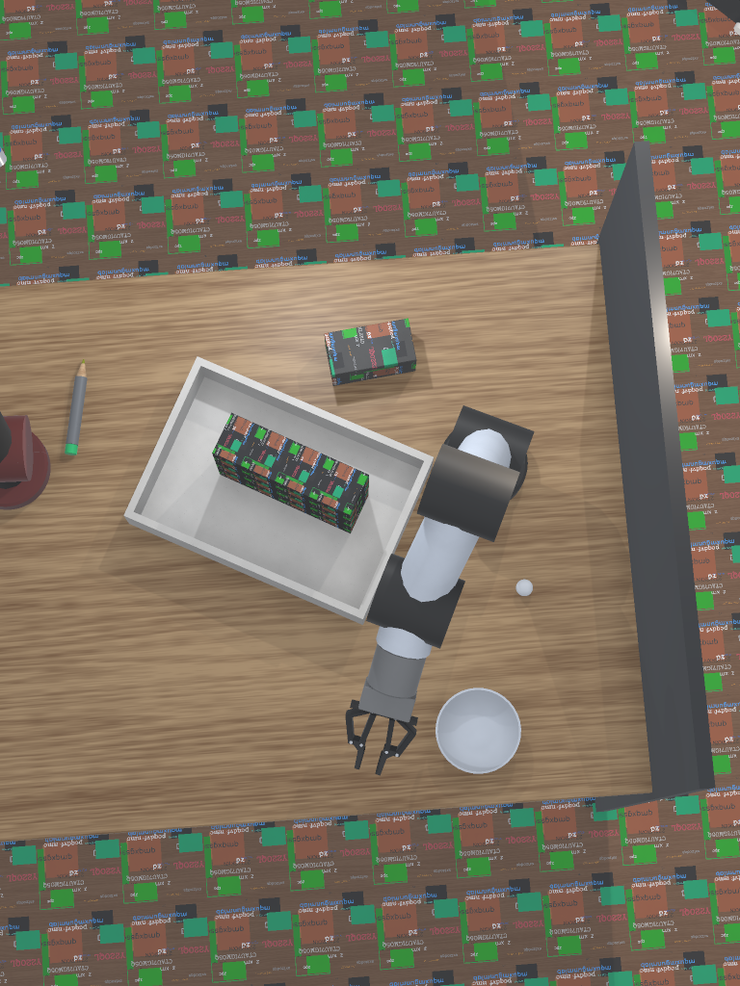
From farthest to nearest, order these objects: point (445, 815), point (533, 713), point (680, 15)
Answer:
1. point (680, 15)
2. point (445, 815)
3. point (533, 713)

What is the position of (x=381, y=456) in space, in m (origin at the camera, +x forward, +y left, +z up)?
(3.153, -0.017, 0.054)

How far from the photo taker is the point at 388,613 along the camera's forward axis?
2.859m

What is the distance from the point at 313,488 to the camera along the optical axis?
9.754 ft

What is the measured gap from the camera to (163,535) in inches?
121.95

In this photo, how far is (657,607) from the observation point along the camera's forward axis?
288.7 cm

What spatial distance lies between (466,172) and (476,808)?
120.7cm

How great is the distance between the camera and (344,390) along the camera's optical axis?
10.411ft

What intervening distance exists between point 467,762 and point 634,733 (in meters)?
0.249

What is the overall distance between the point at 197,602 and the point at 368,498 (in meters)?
0.298

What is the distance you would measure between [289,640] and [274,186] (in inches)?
48.43

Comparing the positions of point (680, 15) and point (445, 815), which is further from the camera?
point (680, 15)

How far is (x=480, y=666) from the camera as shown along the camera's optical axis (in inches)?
122.10

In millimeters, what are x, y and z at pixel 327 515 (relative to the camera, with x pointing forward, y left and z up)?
(3063, 62, -33)

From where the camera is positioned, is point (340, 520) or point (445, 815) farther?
point (445, 815)

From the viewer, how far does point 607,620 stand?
10.215 feet

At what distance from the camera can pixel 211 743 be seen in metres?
3.081
